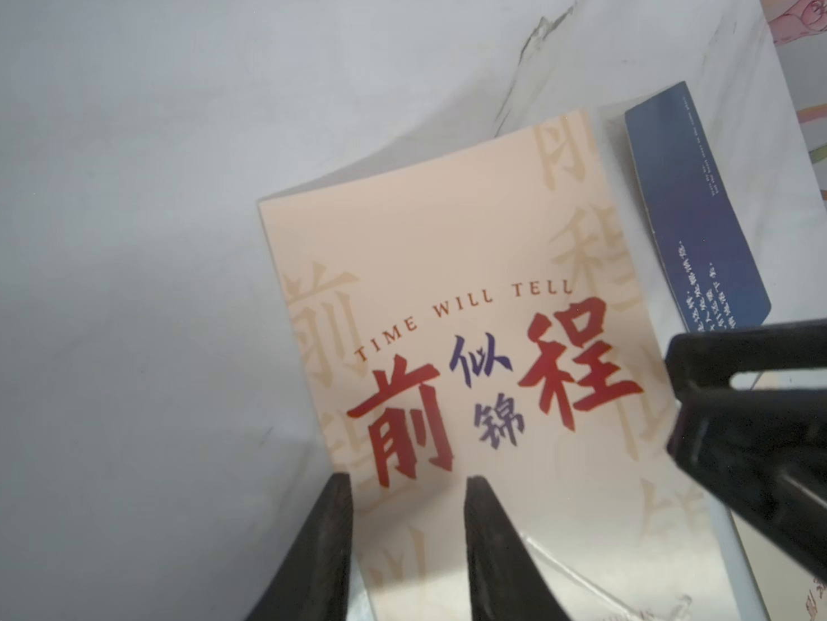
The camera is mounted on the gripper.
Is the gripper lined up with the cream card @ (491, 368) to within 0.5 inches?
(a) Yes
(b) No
b
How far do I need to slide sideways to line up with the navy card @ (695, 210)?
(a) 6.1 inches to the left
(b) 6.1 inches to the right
b
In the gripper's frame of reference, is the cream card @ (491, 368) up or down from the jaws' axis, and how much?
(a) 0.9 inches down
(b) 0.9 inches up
b
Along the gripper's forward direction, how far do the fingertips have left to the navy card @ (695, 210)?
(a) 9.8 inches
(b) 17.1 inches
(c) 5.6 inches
c
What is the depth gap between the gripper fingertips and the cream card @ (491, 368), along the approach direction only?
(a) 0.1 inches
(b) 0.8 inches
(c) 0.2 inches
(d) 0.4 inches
b
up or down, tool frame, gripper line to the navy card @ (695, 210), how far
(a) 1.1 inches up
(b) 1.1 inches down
a
